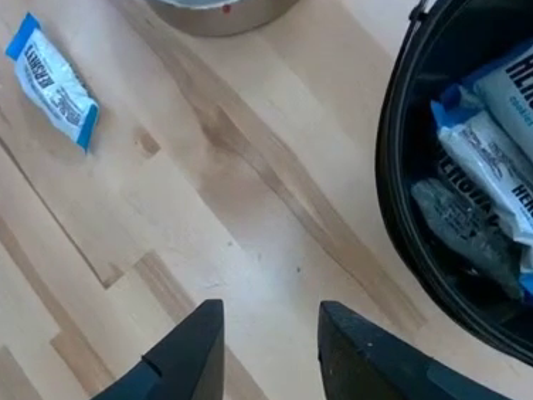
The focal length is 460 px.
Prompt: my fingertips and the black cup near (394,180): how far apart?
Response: 6.5 centimetres

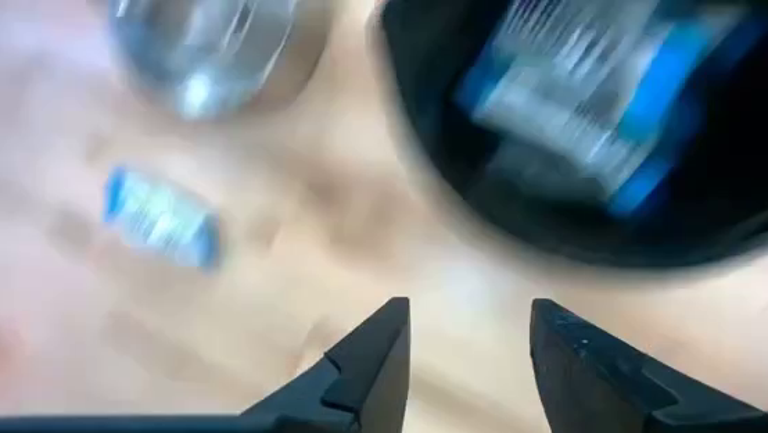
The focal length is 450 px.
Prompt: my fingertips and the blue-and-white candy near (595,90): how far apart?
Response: 11.7 centimetres

